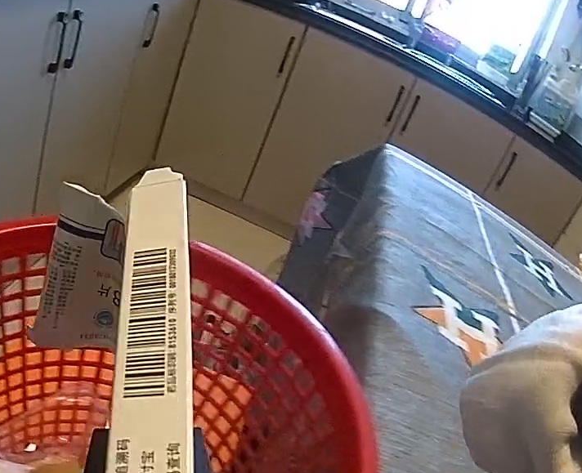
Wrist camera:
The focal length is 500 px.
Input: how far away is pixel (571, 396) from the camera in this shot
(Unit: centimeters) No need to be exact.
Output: 11cm.
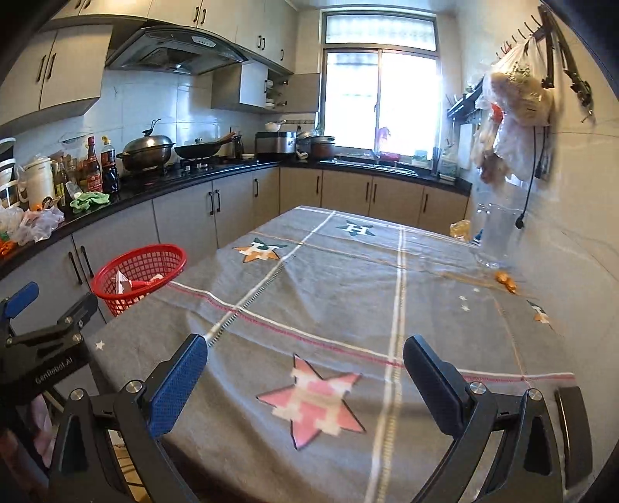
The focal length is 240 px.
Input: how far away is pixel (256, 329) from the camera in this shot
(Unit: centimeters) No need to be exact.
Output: 28cm.
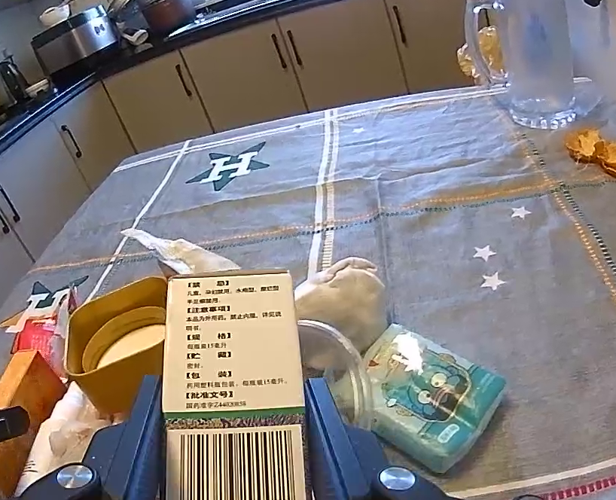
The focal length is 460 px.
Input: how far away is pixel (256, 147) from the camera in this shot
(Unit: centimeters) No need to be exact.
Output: 57cm.
